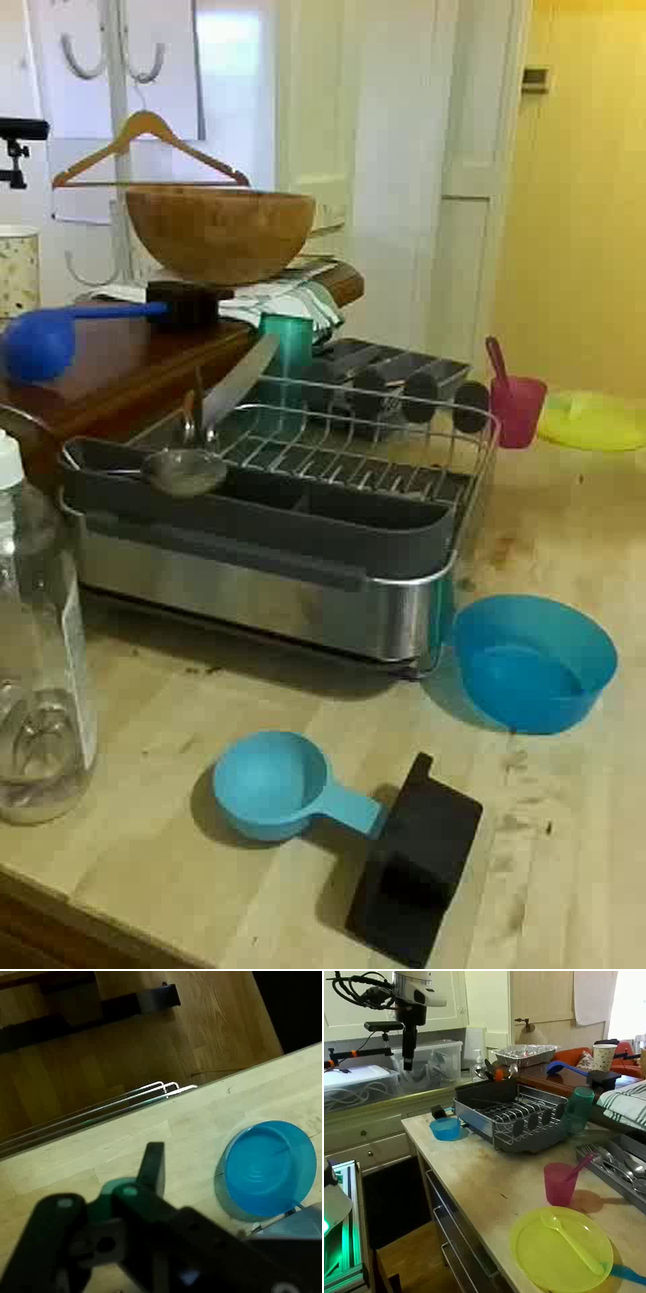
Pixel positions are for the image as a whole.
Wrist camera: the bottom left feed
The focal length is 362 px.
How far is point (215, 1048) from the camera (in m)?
1.38
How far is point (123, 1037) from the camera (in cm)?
130.6
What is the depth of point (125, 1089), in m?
1.33
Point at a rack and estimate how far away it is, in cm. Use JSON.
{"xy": [308, 1221], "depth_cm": 40.8}
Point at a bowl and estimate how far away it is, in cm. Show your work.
Pixel: (268, 1170)
Endpoints: (266, 1217), (271, 1121)
Apparent size = √((271 - 266)² + (1217 - 1121)²) = 96 px
Actual size ≈ 11.9 cm
Depth = focal length × actual size / apparent size = 362 × 11.9 / 96 = 44.9 cm
